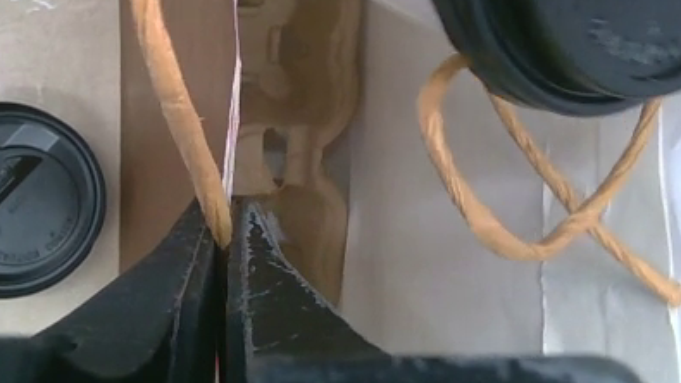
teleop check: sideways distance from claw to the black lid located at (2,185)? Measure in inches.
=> Left 4.7 in
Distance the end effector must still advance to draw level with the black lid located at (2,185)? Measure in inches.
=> Approx. 4.3 in
